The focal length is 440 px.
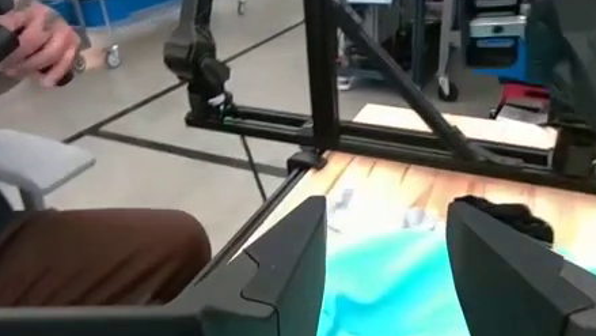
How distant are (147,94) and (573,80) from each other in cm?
315.8

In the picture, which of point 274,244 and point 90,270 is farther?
point 90,270

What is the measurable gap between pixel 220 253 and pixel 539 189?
0.422m

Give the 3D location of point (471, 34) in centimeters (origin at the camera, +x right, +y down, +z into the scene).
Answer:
(10.1, -7.8, 24.3)

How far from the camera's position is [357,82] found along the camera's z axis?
2735 millimetres

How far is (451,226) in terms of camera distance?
0.330ft

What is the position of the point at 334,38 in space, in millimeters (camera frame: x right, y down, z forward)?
(53, -184, 617)

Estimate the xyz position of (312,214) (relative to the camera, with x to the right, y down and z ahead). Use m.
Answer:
(0.003, 0.010, 0.095)

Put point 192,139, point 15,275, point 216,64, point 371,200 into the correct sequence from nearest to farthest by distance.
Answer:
point 371,200 < point 15,275 < point 216,64 < point 192,139

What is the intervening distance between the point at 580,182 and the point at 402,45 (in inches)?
88.58

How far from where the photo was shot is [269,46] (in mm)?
3712

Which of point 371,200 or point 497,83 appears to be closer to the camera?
point 371,200

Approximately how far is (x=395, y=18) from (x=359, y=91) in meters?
0.490

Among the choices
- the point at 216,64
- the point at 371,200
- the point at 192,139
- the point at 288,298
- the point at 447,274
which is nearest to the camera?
the point at 288,298

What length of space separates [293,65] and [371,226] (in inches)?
110.89

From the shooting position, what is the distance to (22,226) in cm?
73.6

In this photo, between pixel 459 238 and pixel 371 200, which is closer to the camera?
pixel 459 238

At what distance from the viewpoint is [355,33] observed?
1.951 ft

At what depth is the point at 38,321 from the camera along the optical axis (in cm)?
3.8

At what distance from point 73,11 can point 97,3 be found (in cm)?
18.8

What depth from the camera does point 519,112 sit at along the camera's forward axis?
199.6cm

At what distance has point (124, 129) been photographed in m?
2.606

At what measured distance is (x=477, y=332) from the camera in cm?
8.6
